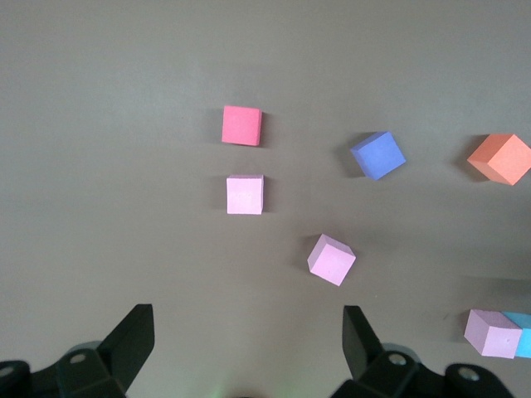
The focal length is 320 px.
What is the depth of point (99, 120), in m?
0.601
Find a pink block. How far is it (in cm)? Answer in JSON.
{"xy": [493, 335], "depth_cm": 59.3}
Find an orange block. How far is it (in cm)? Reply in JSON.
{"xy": [502, 157], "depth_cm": 52.7}
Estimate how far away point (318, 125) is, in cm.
58.8
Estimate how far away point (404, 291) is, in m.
0.644
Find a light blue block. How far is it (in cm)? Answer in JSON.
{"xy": [378, 155], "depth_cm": 53.4}
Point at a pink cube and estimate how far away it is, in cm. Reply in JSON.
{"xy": [330, 260], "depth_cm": 57.5}
